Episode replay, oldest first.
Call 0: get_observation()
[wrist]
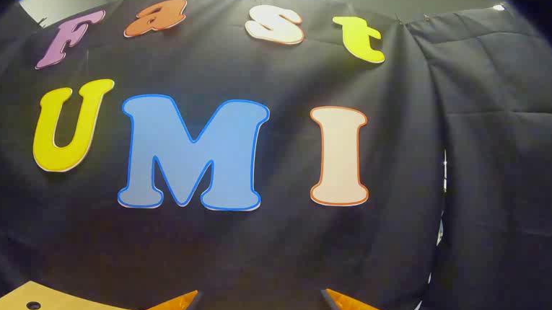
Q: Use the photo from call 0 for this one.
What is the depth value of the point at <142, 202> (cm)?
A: 49.7
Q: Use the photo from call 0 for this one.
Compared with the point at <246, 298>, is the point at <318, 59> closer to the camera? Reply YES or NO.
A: NO
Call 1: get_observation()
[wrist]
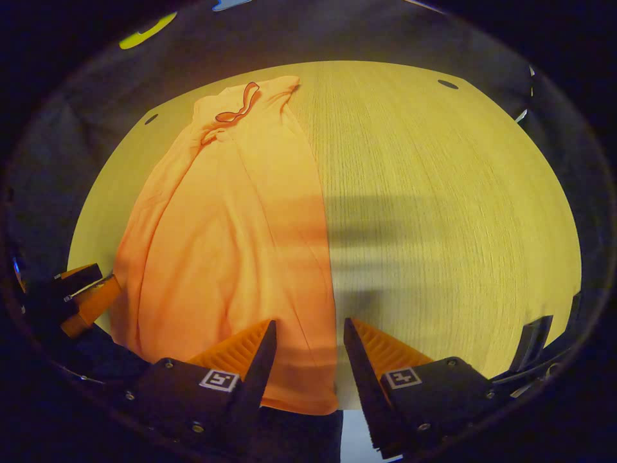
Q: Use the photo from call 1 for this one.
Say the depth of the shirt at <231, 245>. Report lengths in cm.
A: 17.7
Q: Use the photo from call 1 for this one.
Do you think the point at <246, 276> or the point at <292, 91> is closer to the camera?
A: point at <246, 276>
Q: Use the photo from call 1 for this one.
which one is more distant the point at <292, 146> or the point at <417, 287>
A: point at <292, 146>
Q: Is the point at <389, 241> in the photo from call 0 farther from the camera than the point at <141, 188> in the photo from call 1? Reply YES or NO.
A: YES
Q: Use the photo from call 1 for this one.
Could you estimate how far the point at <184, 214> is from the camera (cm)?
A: 20.0
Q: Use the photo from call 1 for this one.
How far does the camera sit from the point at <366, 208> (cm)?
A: 17.6
